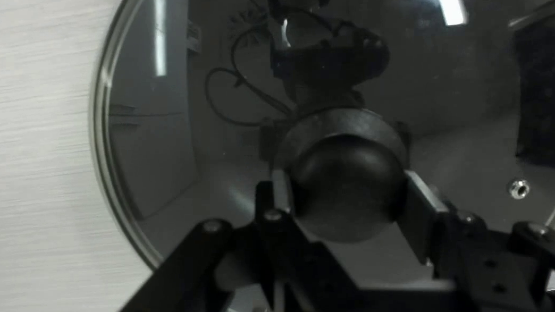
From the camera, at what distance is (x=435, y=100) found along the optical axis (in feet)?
0.665

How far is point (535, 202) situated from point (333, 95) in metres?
0.120

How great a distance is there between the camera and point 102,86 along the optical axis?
0.205m

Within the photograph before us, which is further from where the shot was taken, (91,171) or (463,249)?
(91,171)

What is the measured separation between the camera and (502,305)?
0.083m

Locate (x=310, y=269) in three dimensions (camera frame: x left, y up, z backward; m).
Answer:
(-0.008, -0.027, -0.094)

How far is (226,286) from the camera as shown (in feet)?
0.378

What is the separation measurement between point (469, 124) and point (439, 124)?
1.6 cm

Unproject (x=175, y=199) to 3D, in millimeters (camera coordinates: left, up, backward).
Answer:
(59, -25, -223)

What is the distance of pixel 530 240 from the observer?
116 mm

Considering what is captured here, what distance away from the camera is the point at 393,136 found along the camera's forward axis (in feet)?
0.551

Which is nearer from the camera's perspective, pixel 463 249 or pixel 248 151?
pixel 463 249

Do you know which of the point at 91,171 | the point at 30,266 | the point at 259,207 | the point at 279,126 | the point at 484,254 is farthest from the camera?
the point at 30,266

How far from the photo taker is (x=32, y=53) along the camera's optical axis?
305 millimetres

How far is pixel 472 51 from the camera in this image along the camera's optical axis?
196 mm

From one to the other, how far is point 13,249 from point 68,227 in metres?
0.067

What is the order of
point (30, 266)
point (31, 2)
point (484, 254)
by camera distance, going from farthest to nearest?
point (30, 266), point (31, 2), point (484, 254)

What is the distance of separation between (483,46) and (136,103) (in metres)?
0.180

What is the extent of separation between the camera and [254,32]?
197 mm

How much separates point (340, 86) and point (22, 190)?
1.022 feet

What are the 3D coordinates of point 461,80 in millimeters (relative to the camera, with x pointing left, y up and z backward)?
(-93, 38, -200)

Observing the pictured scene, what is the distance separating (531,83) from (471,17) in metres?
0.045

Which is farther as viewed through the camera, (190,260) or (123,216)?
(123,216)
